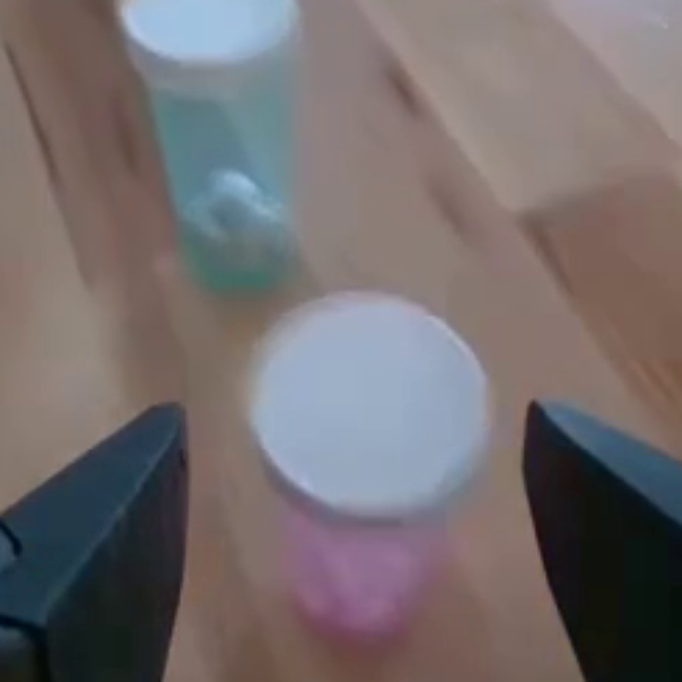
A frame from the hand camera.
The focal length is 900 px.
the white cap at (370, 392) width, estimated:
2.6 centimeters
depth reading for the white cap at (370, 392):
10.0 centimeters
